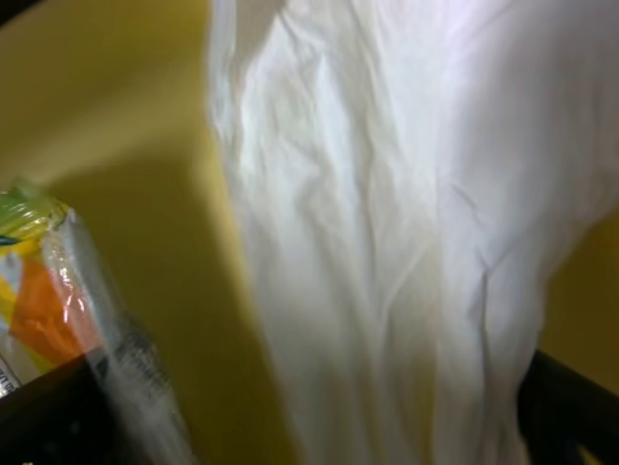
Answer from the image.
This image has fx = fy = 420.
**Question:** Where along the depth axis is the napkin at (421, 221), counting from the camera (millimetres)? Roughly is fine. Digits only.
**Answer:** 101

**Question:** At what distance from the camera does the surface at (415, 310) appear (millimetres)? Roughly is fine. Digits only.
**Answer:** 101

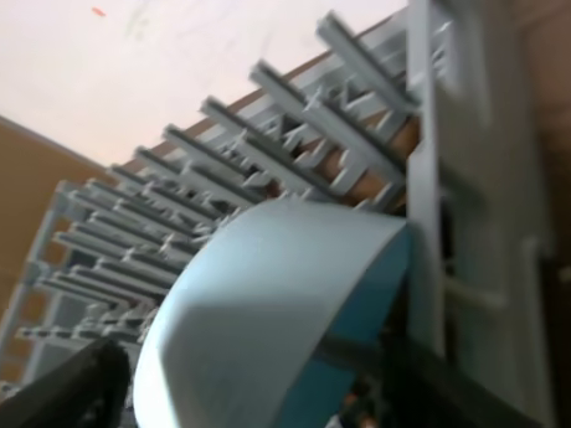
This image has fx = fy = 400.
**Question:** Where along the depth axis is the bowl at (272, 303), counting from the camera (millimetres)? Roughly is fine. Digits only.
**Answer:** 94

**Question:** At what distance from the camera does the surface at (538, 401) appear (millimetres)? Roughly is fine. Digits only.
**Answer:** 138

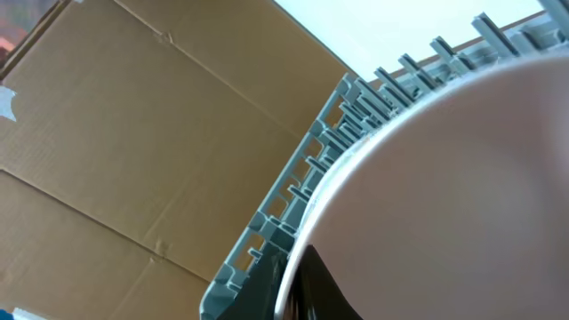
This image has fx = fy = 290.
**Question:** Where along the depth axis is the cardboard wall at (133, 160), counting from the camera (millimetres)? Roughly is fine. Digits only.
**Answer:** 574

**Question:** At what distance from the camera does the surface at (261, 116) appear (millimetres)? Roughly is fine. Digits only.
**Answer:** 648

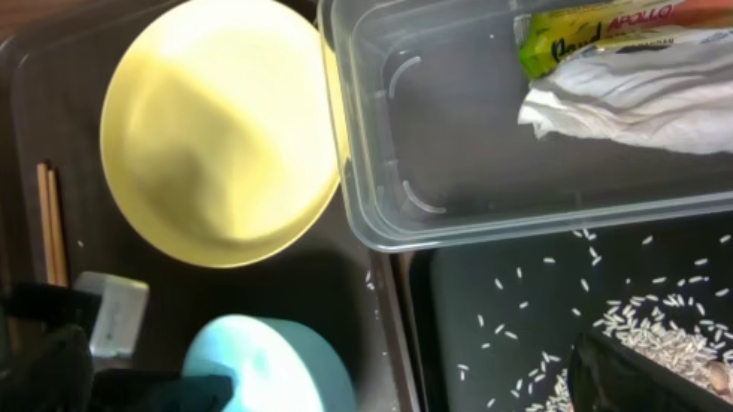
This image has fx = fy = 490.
**Question:** Where along the depth axis is the tub at (450, 182), counting from the camera (millimetres)? Roughly is fine. Digits only.
**Answer:** 307

**Question:** At what distance from the camera does the surface at (693, 157) appear (millimetres)? Roughly is fine. Digits only.
**Answer:** 282

